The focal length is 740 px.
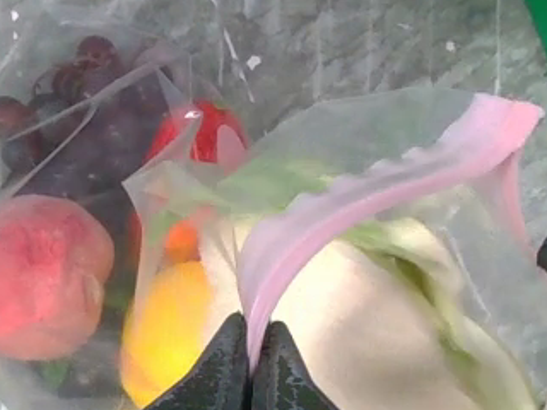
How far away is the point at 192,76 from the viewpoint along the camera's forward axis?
0.41 metres

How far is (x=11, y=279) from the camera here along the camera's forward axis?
0.30m

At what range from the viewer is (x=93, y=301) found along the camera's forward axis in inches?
12.57

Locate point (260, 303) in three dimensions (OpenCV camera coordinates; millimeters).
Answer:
(-2, 19, 140)

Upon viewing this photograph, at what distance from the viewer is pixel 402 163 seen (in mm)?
157

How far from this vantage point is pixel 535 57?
426mm

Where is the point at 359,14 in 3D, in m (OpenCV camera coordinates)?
(0.048, -0.105, 0.415)

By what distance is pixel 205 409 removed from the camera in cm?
9.4

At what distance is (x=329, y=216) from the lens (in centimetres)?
14.5

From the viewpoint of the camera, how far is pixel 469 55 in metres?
0.42

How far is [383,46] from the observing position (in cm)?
41.7
